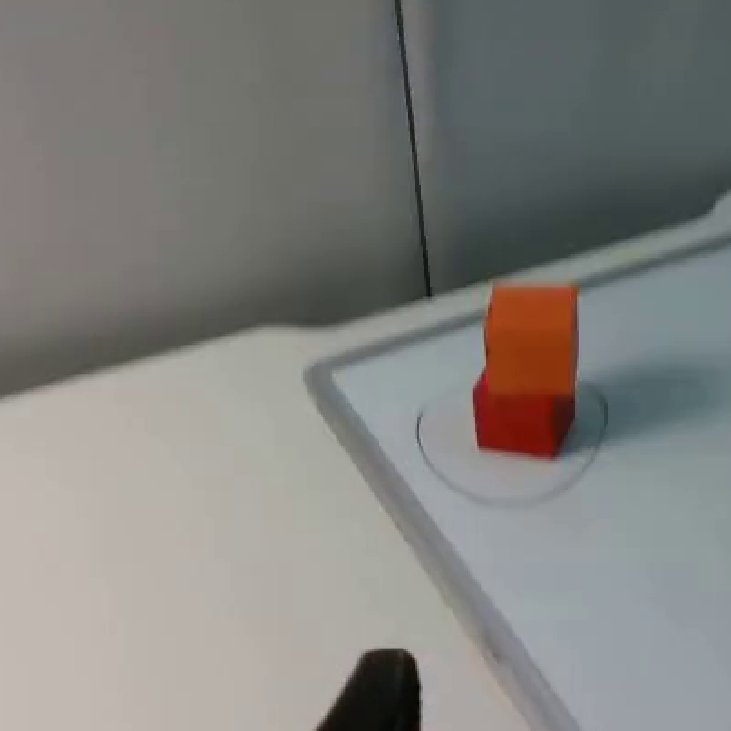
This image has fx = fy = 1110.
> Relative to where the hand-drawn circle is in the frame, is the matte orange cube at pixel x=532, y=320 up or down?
up
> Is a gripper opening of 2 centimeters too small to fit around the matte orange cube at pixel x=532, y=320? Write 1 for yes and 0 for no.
1
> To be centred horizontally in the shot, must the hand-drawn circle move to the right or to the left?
left
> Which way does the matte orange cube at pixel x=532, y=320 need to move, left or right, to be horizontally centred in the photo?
left
